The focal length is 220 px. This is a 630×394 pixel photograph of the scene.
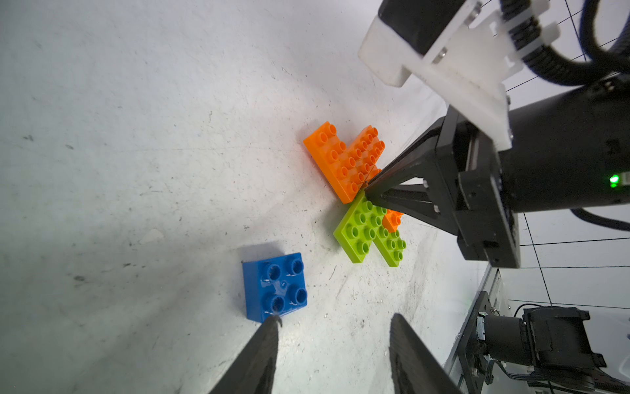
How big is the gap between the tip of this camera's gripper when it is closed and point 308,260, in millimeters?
75

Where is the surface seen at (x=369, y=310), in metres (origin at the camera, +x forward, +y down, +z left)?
(0.209, 0.100, -0.045)

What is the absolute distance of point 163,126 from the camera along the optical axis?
0.393 ft

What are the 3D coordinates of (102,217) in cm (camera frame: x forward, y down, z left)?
(9.6, 0.8, 9.6)

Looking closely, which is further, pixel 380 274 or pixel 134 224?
pixel 380 274

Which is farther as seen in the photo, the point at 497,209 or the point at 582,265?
the point at 582,265

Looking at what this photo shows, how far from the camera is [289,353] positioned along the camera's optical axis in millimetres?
144

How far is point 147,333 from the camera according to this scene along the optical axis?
9.9 cm

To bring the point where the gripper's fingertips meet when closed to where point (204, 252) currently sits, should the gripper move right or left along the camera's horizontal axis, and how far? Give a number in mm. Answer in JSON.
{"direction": "left", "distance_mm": 65}

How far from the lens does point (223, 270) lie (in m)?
0.126

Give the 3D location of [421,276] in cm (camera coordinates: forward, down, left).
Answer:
(29.5, 9.9, -13.2)

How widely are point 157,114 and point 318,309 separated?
156mm

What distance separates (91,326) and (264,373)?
0.073m

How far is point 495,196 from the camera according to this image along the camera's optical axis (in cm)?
9.9

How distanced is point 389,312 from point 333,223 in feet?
0.372

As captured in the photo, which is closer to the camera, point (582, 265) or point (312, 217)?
point (312, 217)

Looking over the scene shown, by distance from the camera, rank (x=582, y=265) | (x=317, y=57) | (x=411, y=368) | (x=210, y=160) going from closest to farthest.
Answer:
(x=411, y=368), (x=210, y=160), (x=317, y=57), (x=582, y=265)

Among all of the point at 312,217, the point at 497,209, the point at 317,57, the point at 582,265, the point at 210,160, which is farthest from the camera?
the point at 582,265

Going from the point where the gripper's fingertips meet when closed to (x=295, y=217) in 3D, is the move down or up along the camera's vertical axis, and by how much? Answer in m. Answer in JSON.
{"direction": "up", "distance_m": 0.036}

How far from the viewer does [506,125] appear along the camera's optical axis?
0.340ft

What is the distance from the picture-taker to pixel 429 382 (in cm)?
6.0

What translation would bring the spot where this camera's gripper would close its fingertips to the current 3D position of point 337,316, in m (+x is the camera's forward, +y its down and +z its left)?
(0.084, 0.040, -0.012)

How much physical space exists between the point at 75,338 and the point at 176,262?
0.039 metres

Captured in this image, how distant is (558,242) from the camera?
19.64 inches

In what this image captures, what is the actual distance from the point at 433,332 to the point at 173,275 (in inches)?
12.24

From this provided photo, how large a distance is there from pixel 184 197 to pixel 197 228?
1.7 centimetres

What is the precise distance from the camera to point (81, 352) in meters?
0.085
